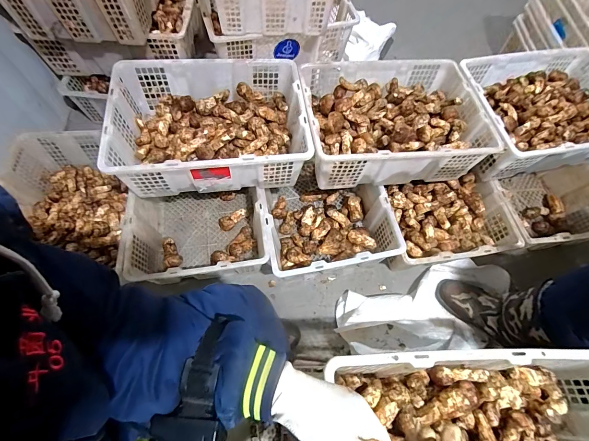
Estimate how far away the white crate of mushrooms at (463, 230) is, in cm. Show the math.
Edges: (386, 263), (523, 240)
Actual span ~ 42.6 cm
Apparent span = sqrt((523 - 386)**2 + (263 - 240)**2) = 139 px
Focal length ~ 310 px
Distance from the camera = focal length * actual span / apparent span = 310 * 42.6 / 139 = 95.0 cm
